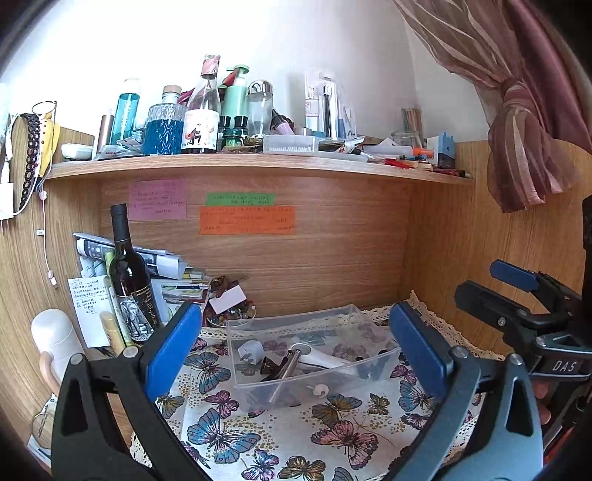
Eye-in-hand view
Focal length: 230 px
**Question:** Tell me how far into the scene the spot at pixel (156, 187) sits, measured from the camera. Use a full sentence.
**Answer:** The camera is separated from the spot at pixel (156, 187) by 41.3 centimeters.

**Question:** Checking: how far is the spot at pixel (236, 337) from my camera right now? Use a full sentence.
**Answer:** The distance between the lens and the spot at pixel (236, 337) is 40.7 centimeters.

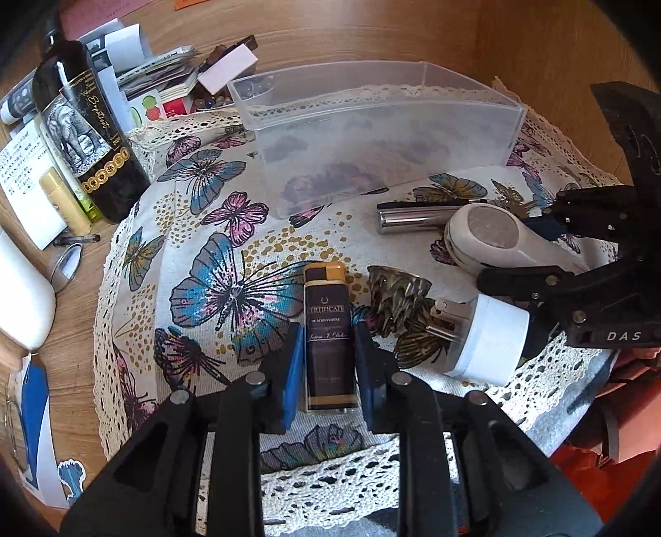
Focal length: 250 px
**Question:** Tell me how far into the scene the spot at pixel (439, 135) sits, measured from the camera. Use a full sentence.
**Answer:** The camera is separated from the spot at pixel (439, 135) by 16.1 centimeters.

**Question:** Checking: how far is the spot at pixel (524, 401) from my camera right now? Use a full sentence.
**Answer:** The distance between the lens and the spot at pixel (524, 401) is 9.3 centimeters.

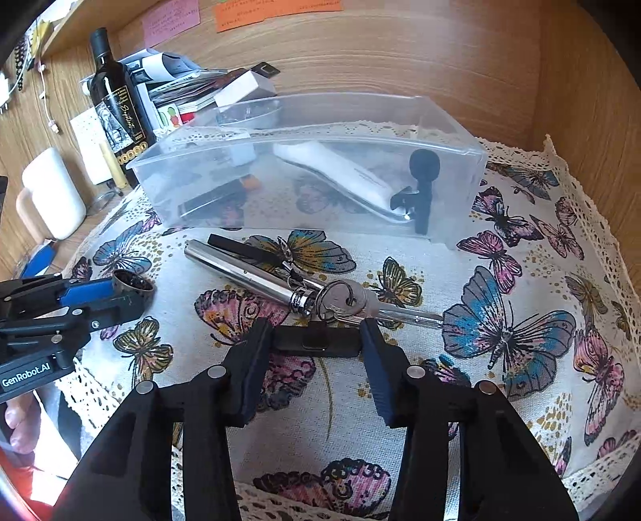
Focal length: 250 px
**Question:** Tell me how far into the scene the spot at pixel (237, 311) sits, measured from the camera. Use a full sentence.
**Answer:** The camera is separated from the spot at pixel (237, 311) by 14.0 centimeters.

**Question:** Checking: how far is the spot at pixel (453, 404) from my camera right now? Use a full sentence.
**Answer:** The distance between the lens and the spot at pixel (453, 404) is 6.1 centimeters.

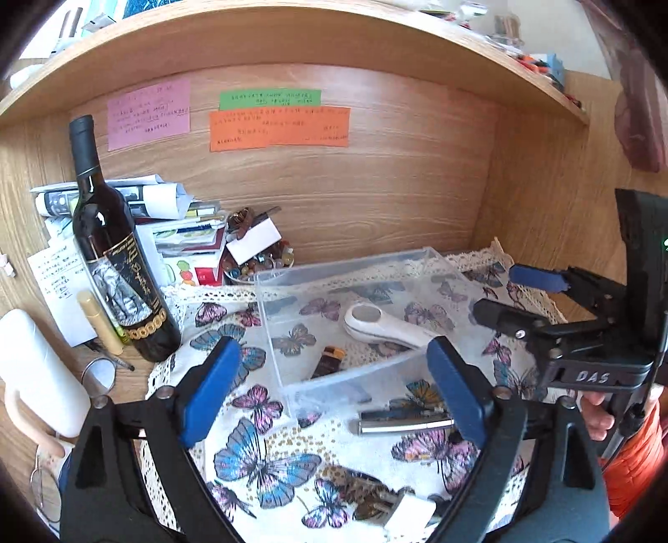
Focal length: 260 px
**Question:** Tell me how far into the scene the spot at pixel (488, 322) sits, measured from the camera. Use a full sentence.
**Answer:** The camera is separated from the spot at pixel (488, 322) by 14.1 centimeters.

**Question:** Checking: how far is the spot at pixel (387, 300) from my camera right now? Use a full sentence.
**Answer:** The distance between the lens and the spot at pixel (387, 300) is 37.8 centimeters.

